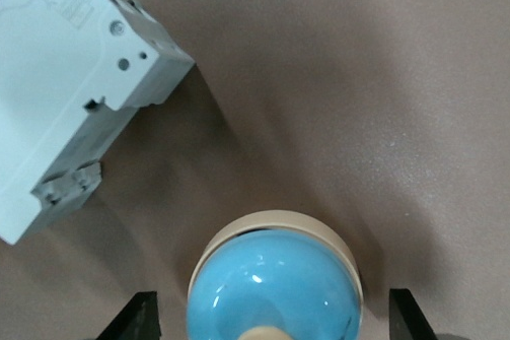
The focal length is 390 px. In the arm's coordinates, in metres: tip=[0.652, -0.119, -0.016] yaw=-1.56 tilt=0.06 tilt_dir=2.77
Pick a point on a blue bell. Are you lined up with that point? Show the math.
Blue bell: at (275, 306)
Spot straight below the gripper: (273, 296)
Gap right in the image ~ 0.004 m
Gap up in the image ~ 0.023 m, after correcting for the viewing angle (in raw pixels, the point is below the landing spot)
Image right, in the arm's axes = (cos(yaw), sin(yaw)) = (cos(-1.56), sin(-1.56)) = (0.011, -1.000)
Image up, in the arm's axes = (-sin(yaw), cos(yaw)) = (1.000, 0.011)
Move = gap right * image right + gap up * image up = 0.004 * (0.011, -1.000) + 0.023 * (1.000, 0.011) = (0.023, -0.004) m
New position = tip + move = (0.652, -0.119) + (0.023, -0.004) = (0.675, -0.123) m
Length of the move = sqrt(0.023**2 + (-0.004)**2) = 0.023 m
Lined up (within 0.02 m)? 0.023 >= 0.02, so no
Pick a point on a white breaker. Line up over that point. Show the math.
White breaker: at (59, 91)
Spot straight below the gripper: (273, 296)
Gap right in the image ~ -0.053 m
Gap up in the image ~ 0.086 m
Image right, in the arm's axes = (cos(yaw), sin(yaw)) = (cos(-1.56), sin(-1.56)) = (0.011, -1.000)
Image up, in the arm's axes = (-sin(yaw), cos(yaw)) = (1.000, 0.011)
Move = gap right * image right + gap up * image up = -0.053 * (0.011, -1.000) + 0.086 * (1.000, 0.011) = (0.085, 0.054) m
New position = tip + move = (0.652, -0.119) + (0.085, 0.054) = (0.737, -0.065) m
Length of the move = sqrt(0.085**2 + 0.054**2) = 0.101 m
Lined up before moving (within 0.02 m)? 0.101 >= 0.02, so no
